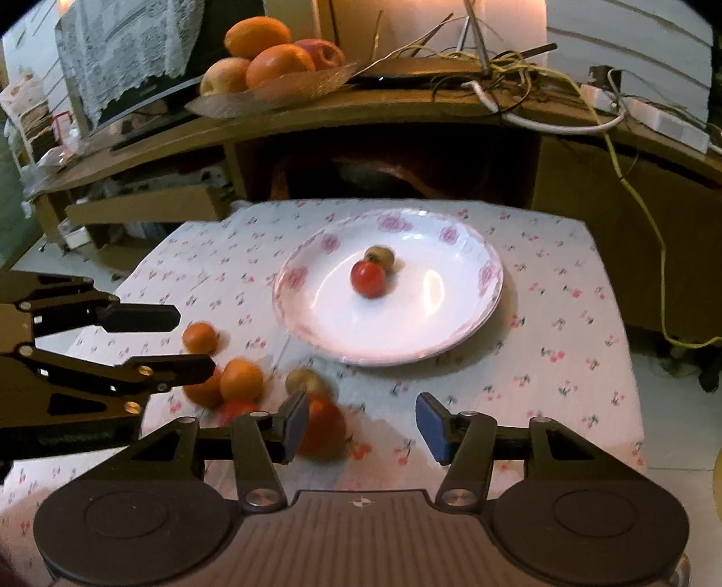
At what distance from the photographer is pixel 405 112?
1.005 ft

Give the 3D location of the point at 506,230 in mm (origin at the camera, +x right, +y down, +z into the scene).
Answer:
(152, -93, 324)

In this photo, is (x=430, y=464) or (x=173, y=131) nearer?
(x=430, y=464)

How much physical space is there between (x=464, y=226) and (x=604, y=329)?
0.503ft

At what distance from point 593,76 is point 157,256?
29.15 inches

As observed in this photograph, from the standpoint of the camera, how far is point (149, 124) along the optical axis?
66.0 cm

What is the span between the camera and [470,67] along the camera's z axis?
371mm

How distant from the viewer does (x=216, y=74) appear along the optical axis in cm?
31.3

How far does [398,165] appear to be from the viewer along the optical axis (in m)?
0.40

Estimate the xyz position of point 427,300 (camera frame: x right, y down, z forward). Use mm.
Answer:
(52, -15, 267)

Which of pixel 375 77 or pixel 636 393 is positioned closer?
pixel 636 393

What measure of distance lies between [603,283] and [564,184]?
13.3cm

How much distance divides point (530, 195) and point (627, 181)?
0.415 feet

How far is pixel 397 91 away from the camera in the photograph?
352 millimetres

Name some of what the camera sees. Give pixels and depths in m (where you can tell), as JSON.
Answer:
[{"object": "plate", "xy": [451, 325]}, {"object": "red tomato", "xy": [321, 429], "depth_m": 0.175}, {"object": "bench", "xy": [564, 316], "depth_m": 0.239}]

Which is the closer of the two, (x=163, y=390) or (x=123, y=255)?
(x=163, y=390)

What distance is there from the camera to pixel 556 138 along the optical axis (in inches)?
10.96

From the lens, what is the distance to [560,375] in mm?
205
